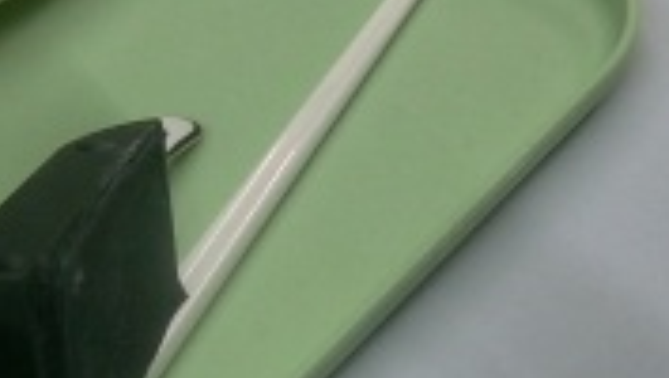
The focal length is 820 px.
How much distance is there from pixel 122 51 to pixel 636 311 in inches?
7.10

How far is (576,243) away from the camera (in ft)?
0.586

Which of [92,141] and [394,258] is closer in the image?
[92,141]

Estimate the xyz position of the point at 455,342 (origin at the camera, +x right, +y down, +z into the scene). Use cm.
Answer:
(2.6, 3.3, 17.5)

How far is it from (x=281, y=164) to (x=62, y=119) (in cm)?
8.2

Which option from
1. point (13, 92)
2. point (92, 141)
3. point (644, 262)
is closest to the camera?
point (92, 141)

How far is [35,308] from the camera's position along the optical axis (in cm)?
7.5

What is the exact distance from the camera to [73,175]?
0.304ft

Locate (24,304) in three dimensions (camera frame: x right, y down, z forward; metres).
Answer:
(-0.027, 0.010, 0.074)

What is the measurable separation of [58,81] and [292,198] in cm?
10.3

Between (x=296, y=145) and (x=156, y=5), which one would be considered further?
(x=156, y=5)

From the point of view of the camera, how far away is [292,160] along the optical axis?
0.216m

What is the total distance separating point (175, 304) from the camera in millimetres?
109

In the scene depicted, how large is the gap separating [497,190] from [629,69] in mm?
52

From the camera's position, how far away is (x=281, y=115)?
23.1 cm

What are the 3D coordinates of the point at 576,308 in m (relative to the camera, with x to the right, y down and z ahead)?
(0.051, 0.025, 0.171)

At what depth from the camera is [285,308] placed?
7.60 inches

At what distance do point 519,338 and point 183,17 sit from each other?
0.519 ft

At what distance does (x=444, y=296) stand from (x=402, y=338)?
0.013 m

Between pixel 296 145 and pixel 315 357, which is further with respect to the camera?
pixel 296 145

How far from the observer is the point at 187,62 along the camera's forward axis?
0.257 m

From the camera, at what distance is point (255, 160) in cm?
22.3

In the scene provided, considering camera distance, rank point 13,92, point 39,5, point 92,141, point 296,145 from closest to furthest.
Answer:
point 92,141 → point 296,145 → point 13,92 → point 39,5
